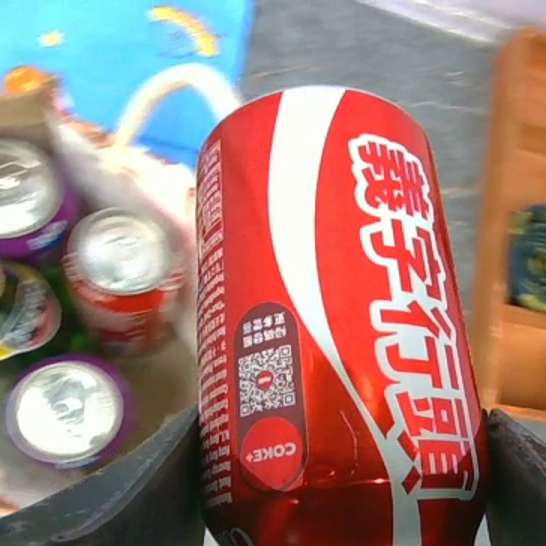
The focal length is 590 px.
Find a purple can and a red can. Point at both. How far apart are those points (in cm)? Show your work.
Purple can: pixel (12, 206), depth ≈ 31.6 cm
Red can: pixel (345, 438), depth ≈ 10.9 cm
Offset in the image plane ≈ 21.0 cm
Depth offset = 31.6 - 10.9 = 20.7 cm
Distance = √(offset in the image plane² + depth offset²) = √(21.0² + 20.7²) = 29.5 cm
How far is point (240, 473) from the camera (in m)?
0.11
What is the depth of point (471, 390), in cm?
12.9
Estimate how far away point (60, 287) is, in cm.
35.1
